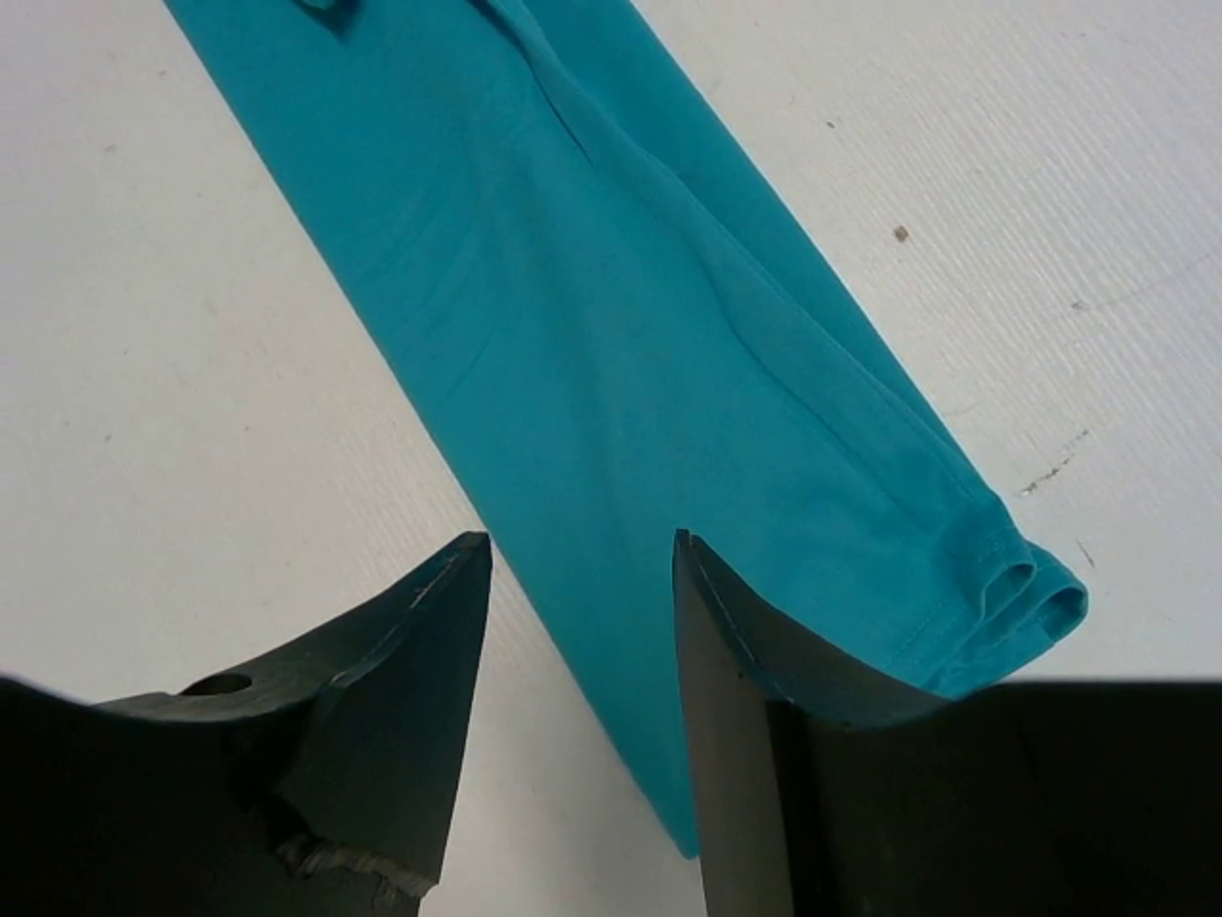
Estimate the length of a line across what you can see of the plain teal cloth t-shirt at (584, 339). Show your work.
Real size ≈ 17.6 cm
Opposite edges: (430, 433), (789, 216)
Size in the image = √((789 − 430)² + (433 − 216)²) = 419 px
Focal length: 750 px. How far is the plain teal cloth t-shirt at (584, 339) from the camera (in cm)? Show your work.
Depth = focal length × real size ÷ size in the image = 750 × 17.6 ÷ 419 = 31.5 cm
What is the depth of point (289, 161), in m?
0.34
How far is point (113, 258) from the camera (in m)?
0.36
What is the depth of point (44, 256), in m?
0.36
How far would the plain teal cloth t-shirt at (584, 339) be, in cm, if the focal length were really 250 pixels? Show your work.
Depth = focal length × real size ÷ size in the image = 250 × 17.6 ÷ 419 = 10.5 cm
